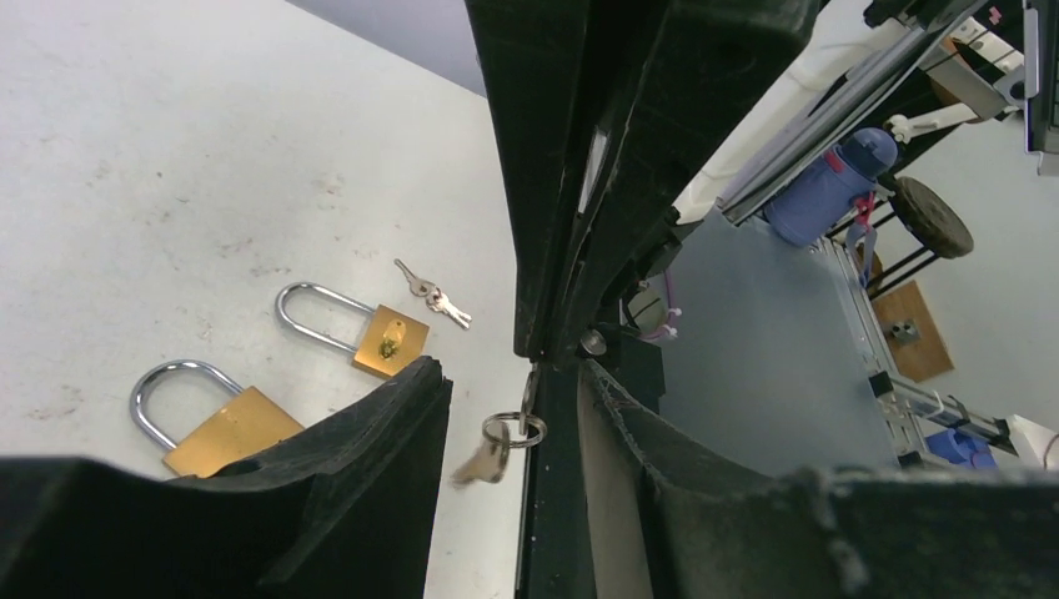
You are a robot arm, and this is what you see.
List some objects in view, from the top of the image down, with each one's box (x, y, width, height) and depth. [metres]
blue water bottle: [764, 129, 134, 118], 0.803 m
round wooden stool: [827, 177, 147, 123], 1.752 m
brass padlock: [276, 282, 154, 96], 0.425 m
brass padlock: [130, 359, 173, 119], 0.345 m

